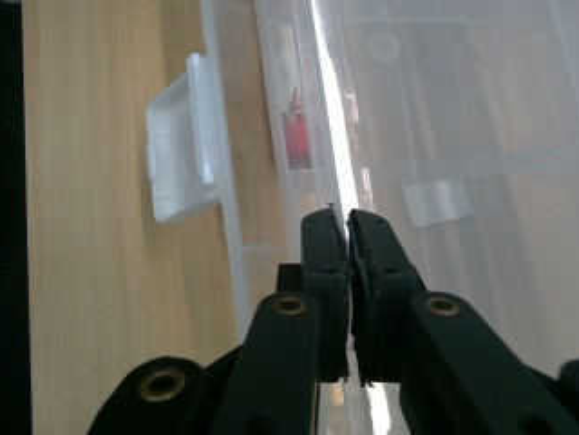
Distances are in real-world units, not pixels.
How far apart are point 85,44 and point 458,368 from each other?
0.311 metres

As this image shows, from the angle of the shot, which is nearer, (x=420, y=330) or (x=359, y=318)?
(x=420, y=330)

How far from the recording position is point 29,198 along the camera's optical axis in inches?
9.75

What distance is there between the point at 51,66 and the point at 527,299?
0.372 metres

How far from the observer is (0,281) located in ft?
0.989

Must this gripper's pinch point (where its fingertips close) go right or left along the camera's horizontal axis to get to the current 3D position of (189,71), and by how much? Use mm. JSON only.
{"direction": "left", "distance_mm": 59}

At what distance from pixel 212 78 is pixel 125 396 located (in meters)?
0.151

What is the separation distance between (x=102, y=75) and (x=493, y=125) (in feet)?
0.939

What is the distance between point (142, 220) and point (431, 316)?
222 mm

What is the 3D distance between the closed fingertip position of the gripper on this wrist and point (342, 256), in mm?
16

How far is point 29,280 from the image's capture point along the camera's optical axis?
0.237 metres

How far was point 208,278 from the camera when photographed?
0.253 metres

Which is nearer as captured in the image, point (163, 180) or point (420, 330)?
point (420, 330)

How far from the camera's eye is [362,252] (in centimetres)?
9.1

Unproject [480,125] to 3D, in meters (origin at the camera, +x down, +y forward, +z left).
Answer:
(-0.070, 0.294, -0.146)

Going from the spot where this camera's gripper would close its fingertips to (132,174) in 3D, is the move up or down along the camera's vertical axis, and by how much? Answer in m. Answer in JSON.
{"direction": "up", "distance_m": 0.034}

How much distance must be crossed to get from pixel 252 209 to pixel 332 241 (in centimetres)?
17.7

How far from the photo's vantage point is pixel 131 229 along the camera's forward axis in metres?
0.253

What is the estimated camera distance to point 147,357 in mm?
237

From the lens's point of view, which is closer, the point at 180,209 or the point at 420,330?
the point at 420,330

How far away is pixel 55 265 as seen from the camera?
241 millimetres

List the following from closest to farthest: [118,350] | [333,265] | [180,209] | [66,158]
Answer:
[333,265], [180,209], [118,350], [66,158]

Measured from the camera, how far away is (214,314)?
9.77 inches

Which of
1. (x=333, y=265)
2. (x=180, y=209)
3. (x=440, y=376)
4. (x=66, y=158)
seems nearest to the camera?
(x=440, y=376)

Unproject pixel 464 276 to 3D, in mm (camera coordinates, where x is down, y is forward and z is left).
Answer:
(43, 284, -129)

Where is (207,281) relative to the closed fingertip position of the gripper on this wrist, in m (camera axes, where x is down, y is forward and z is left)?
(0.034, 0.140, 0.066)

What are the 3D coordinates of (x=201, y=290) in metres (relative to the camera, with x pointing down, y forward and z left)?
(0.046, 0.250, 0.055)
